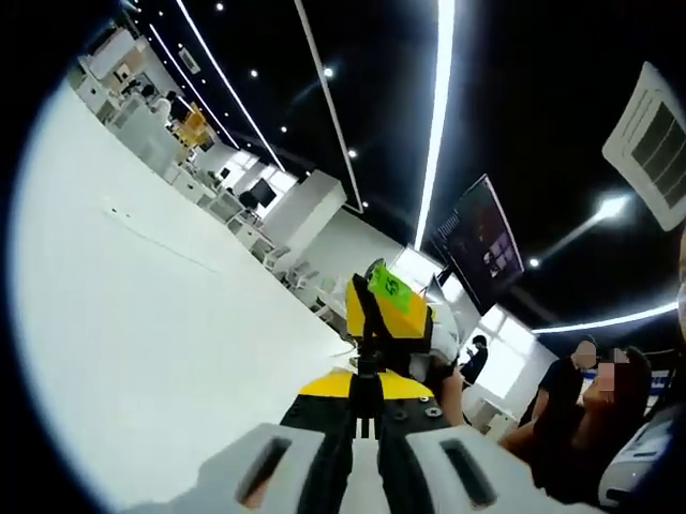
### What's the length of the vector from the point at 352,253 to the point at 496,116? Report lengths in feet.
It's about 13.8 ft.

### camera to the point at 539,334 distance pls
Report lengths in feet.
11.6 ft.

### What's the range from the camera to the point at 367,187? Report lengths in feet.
I'd say 13.9 ft.

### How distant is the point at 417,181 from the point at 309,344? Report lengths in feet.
Around 10.5 ft.

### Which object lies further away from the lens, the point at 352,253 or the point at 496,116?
It would be the point at 352,253.

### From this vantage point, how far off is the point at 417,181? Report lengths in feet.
10.4 ft.

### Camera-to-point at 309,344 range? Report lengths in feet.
It's 1.5 ft away.

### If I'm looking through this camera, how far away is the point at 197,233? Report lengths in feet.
About 1.6 ft.

